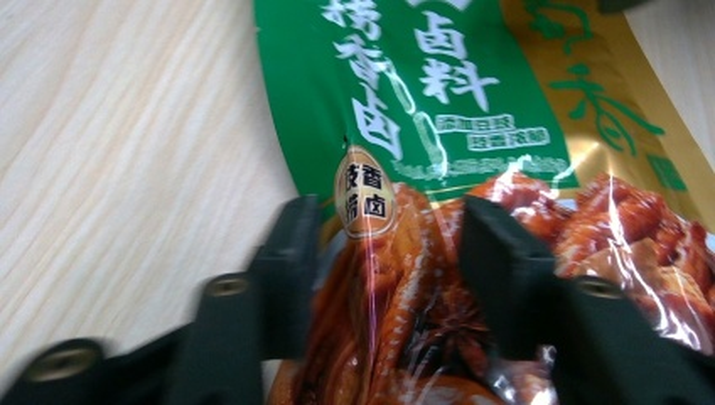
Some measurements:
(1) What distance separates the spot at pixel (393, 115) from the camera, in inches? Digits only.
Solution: 4.7
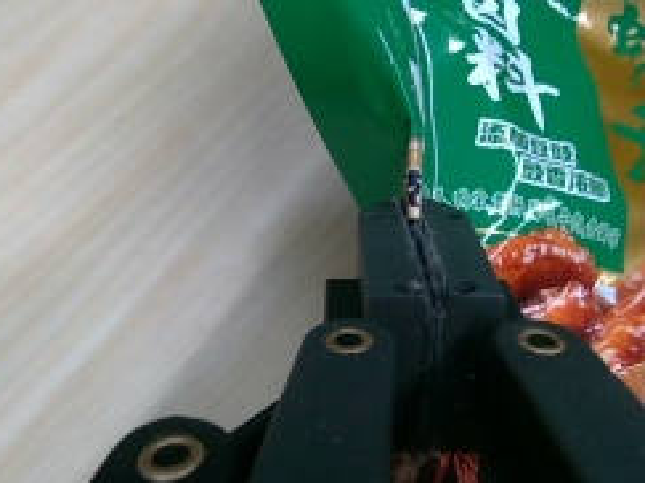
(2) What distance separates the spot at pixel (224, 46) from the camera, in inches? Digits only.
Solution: 7.7
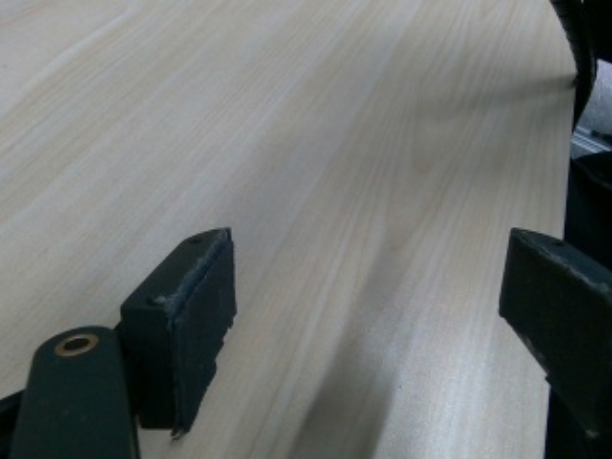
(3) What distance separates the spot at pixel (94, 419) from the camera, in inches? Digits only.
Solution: 2.1
